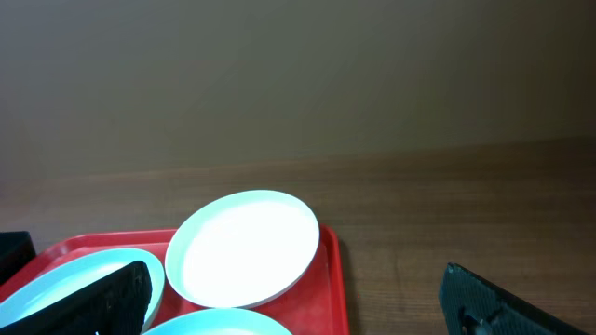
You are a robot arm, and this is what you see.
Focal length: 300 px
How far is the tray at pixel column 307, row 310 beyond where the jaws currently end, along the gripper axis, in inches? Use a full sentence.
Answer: The forward offset of the tray at pixel column 307, row 310 from the gripper's fingertips along the gripper's axis is 5.5 inches.
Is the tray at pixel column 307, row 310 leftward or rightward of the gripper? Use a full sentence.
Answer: Horizontally, the tray at pixel column 307, row 310 is offset from the gripper to the right.
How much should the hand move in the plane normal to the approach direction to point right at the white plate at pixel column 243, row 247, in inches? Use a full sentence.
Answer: The sideways and vertical offset from the gripper's axis to the white plate at pixel column 243, row 247 is 2.7 inches left and 7.4 inches down.
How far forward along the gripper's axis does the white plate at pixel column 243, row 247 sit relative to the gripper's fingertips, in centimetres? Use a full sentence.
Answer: Along where the gripper points, the separation between its tips and the white plate at pixel column 243, row 247 is 24.2 centimetres.
